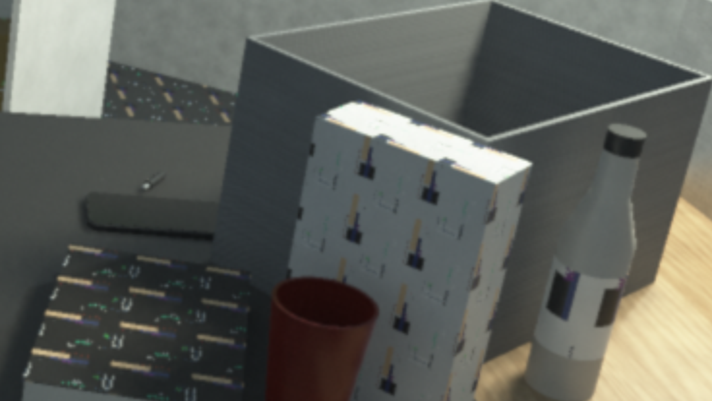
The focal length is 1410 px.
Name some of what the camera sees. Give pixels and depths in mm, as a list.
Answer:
- book (142,349): 1078 mm
- phone (151,215): 1361 mm
- cup (314,361): 1004 mm
- box (411,256): 1058 mm

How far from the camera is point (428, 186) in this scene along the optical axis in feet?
3.397

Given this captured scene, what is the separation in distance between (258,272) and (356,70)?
0.231 meters

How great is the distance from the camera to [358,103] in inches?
43.84

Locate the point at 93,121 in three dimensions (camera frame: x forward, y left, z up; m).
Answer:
(1.586, 0.298, 0.090)

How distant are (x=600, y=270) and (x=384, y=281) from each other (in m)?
0.191

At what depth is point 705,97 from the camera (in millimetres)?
1381

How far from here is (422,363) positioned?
1.076 meters

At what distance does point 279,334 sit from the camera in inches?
39.79

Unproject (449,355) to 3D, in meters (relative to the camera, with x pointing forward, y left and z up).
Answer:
(1.062, -0.069, -0.114)

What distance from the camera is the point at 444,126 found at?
3.663ft

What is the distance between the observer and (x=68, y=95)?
7.817 feet

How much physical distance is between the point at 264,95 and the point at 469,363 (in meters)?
0.304

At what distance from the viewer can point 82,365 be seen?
104.0cm

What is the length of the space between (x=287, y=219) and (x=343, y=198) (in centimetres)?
17.5
